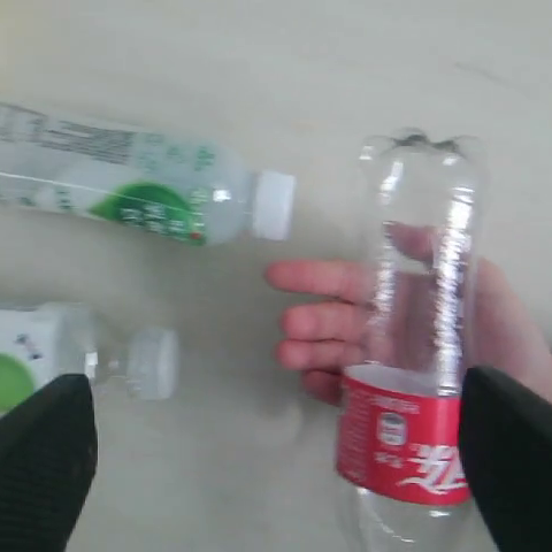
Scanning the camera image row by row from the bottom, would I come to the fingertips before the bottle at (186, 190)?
yes
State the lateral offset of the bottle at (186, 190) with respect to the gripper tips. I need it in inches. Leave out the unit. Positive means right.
-1.7
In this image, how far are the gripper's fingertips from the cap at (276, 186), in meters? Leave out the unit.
0.209
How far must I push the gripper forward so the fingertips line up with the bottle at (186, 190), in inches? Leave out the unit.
7.3
